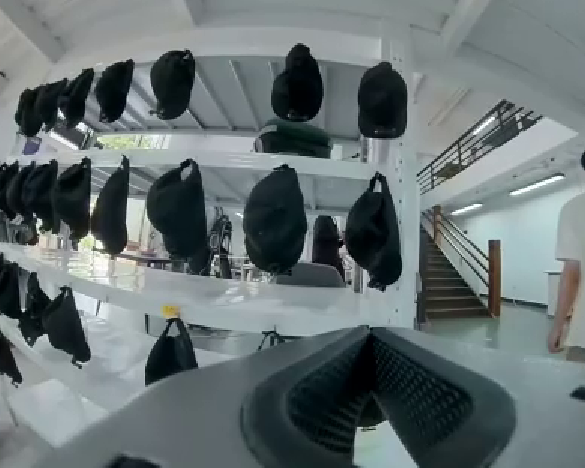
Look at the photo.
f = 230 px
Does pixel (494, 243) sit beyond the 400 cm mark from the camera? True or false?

false

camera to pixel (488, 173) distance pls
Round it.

274 cm

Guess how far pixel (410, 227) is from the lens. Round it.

52 cm

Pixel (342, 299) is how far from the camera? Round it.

82 cm

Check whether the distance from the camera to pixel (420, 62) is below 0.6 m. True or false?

false

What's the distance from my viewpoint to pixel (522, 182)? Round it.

263 cm

